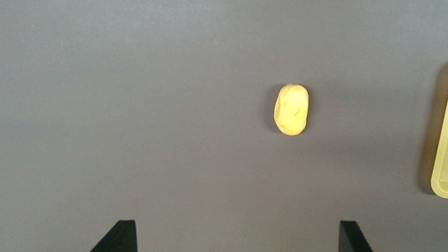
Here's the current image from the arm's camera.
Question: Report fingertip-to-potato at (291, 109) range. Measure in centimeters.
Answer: 40.9 cm away.

